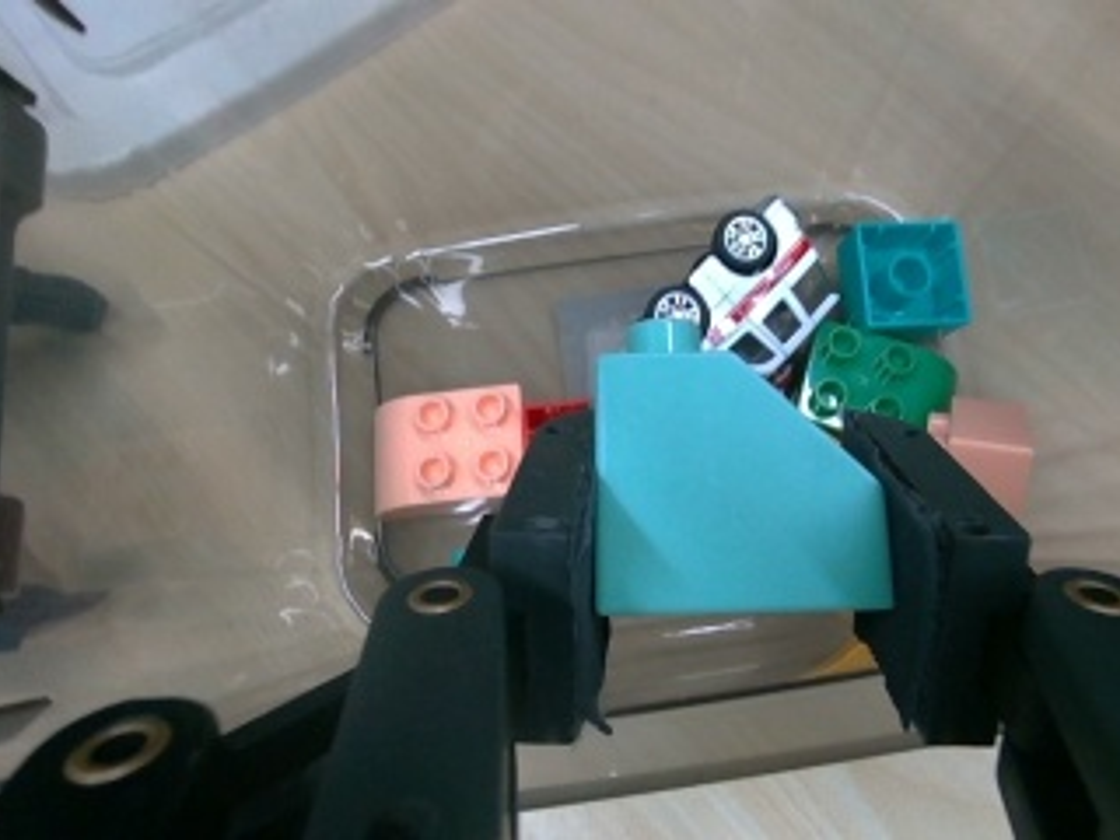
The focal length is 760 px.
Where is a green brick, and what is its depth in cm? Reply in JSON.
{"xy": [873, 372], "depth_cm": 21.8}
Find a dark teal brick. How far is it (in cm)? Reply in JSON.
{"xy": [904, 278], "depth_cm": 22.5}
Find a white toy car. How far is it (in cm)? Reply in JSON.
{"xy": [757, 288], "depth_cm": 20.3}
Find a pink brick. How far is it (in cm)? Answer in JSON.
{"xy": [449, 446], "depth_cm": 21.2}
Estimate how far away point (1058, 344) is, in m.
0.245
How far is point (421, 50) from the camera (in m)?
0.272
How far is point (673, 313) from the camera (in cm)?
19.8
